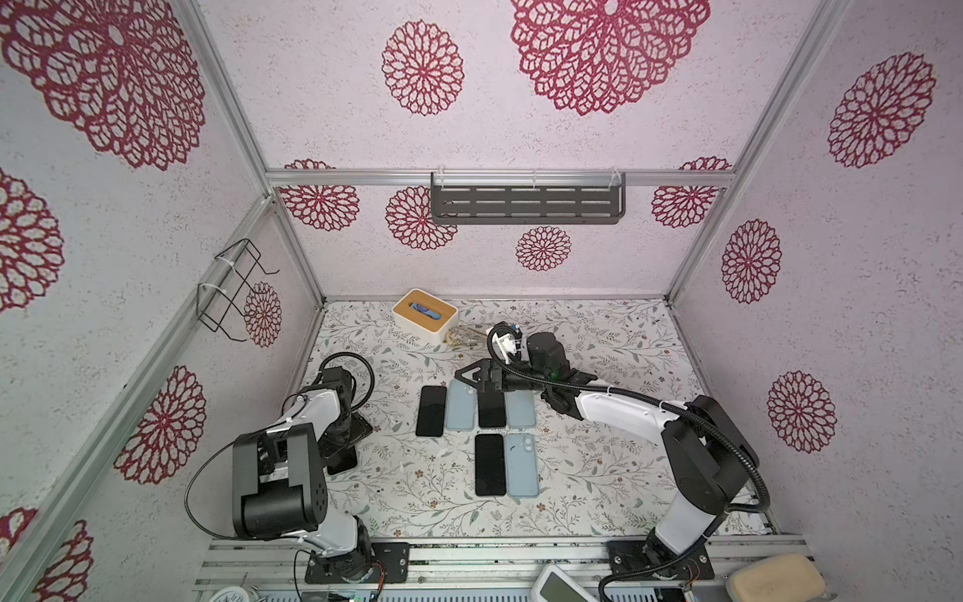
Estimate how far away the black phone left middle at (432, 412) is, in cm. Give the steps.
Actual size ~ 13.6 cm
Opposite edges: (428, 437), (435, 386)
Size in pixels = sqrt((435 - 428)**2 + (437 - 386)**2) = 51 px
Focal length ~ 370 px
Distance = focal length * actual size / size in pixels = 370 * 13.6 / 51 = 98.7 cm
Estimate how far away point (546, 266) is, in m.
1.201
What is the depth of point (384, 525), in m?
0.805
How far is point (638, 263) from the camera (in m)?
1.185
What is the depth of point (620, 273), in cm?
122.3
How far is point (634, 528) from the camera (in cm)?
80.6
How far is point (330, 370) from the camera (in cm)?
78.5
